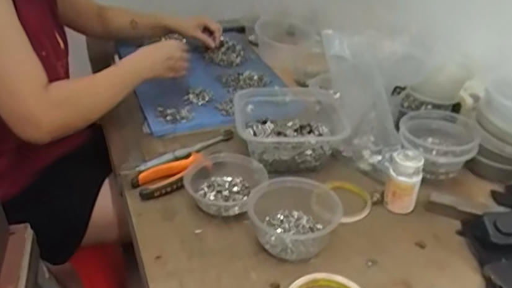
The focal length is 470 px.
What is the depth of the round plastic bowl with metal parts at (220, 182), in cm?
67.0
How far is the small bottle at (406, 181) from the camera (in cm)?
65.5
